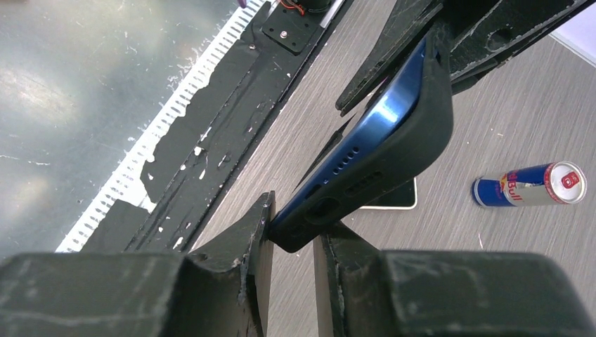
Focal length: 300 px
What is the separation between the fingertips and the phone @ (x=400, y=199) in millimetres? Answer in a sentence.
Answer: The distance separating the phone @ (x=400, y=199) from the fingertips is 342 millimeters.
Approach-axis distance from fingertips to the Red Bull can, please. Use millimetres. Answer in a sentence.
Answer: The along-axis distance from the fingertips to the Red Bull can works out to 134 millimeters.
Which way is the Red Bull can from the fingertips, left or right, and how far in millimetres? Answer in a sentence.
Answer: The lateral shift required before the jaws line up with the Red Bull can is 301 millimeters right.
